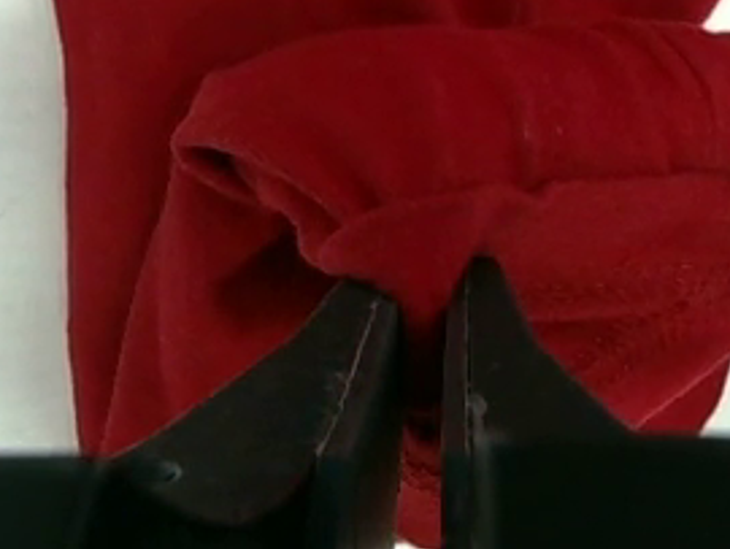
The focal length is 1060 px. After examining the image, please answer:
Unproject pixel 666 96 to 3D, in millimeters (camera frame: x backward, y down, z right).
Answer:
(-158, -27, 46)

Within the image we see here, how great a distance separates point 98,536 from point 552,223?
114 mm

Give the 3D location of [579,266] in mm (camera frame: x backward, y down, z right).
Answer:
(-158, -1, 33)

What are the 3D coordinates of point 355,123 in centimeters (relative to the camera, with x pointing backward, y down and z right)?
(-14.4, -2.1, -0.1)

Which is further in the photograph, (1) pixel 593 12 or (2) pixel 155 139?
(1) pixel 593 12

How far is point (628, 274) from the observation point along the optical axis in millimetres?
163

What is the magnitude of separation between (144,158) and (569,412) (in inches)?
4.50

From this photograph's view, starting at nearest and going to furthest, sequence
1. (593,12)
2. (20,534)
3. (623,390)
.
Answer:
(20,534), (623,390), (593,12)

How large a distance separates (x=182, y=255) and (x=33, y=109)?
46mm

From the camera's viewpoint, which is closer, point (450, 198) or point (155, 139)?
point (450, 198)

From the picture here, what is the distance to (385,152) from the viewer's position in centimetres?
14.1

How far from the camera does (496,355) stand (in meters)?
0.103

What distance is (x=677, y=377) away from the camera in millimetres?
175

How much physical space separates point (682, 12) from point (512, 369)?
154mm

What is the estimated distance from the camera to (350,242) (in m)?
0.133

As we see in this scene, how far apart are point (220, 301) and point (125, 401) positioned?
0.029 meters

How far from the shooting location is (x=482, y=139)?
14.6cm

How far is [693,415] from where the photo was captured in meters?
0.211

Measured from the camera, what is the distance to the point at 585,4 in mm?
217

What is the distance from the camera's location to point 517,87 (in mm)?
151

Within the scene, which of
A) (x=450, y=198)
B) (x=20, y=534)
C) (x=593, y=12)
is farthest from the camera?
(x=593, y=12)
